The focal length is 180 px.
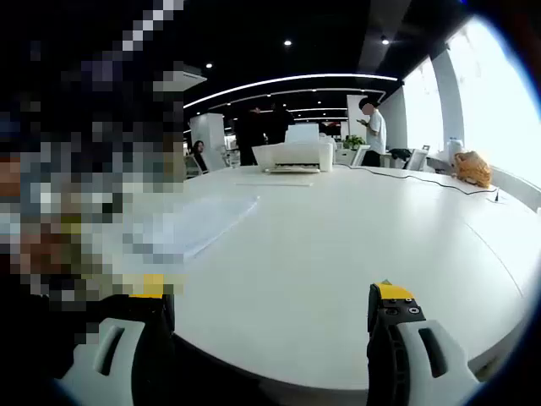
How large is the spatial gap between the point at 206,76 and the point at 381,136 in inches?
134.40

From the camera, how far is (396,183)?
59.1 centimetres

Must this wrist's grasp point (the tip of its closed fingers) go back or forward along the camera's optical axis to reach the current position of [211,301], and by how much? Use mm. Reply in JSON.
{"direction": "forward", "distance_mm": 38}

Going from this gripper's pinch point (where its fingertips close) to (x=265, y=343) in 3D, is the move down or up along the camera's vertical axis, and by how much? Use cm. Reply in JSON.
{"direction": "down", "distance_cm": 6.1}

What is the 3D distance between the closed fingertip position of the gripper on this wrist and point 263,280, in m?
0.081

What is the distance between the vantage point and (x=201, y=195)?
1.981 feet

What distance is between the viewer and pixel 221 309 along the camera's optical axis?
15.5 cm

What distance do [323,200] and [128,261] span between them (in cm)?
45.9

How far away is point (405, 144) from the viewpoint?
130.12 inches

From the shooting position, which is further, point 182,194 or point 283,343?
point 182,194

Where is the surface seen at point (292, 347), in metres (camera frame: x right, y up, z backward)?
(0.018, -0.116, -0.112)

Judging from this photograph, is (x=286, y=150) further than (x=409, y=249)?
Yes

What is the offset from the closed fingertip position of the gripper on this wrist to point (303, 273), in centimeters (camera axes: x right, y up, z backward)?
(2.7, -2.6, -7.6)

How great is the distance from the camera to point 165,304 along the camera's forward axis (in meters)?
0.076

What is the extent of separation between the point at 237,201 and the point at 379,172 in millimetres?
742

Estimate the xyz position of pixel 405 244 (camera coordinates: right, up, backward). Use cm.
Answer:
(21.6, -6.1, -22.3)

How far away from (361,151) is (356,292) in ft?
4.423

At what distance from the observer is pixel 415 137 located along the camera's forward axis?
2.726 metres

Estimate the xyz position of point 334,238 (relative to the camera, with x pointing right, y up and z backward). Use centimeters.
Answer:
(10.2, -5.3, -27.2)

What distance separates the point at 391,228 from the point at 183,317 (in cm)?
35.0

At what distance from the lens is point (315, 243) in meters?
0.266

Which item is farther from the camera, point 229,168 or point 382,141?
point 382,141

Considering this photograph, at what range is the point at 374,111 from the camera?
6.762ft

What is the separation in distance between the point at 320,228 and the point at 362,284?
14.9cm

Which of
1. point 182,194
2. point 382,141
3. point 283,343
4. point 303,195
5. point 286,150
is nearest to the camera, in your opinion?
point 283,343

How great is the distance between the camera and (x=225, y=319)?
0.473ft

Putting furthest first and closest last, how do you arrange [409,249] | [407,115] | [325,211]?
[407,115]
[325,211]
[409,249]
